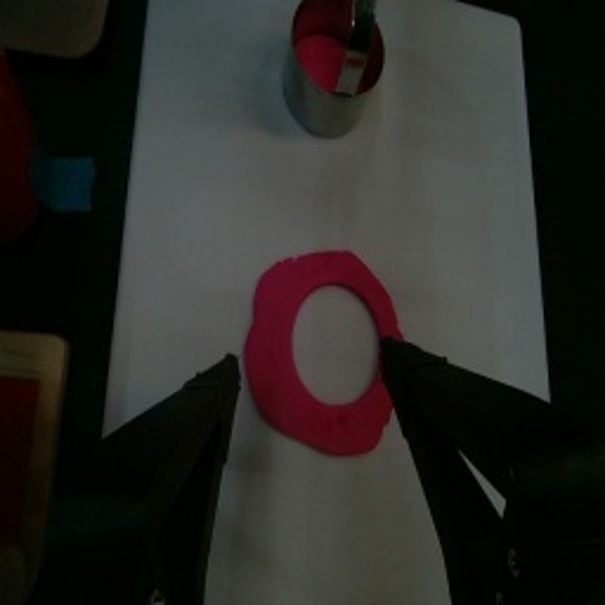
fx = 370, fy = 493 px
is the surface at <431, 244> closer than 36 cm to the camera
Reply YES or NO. YES.
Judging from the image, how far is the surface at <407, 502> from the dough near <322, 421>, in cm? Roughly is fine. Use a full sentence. distance from the surface at <407, 502> to the dough near <322, 421> is roughly 7 cm
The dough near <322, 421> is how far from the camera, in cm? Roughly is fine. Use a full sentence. The dough near <322, 421> lies at roughly 23 cm from the camera.
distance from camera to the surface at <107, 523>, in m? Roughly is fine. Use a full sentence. From the viewpoint of this photo, the surface at <107, 523> is 0.07 m away.
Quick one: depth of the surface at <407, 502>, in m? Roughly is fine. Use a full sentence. The surface at <407, 502> sits 0.24 m from the camera.
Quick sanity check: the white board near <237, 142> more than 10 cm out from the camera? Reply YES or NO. YES.
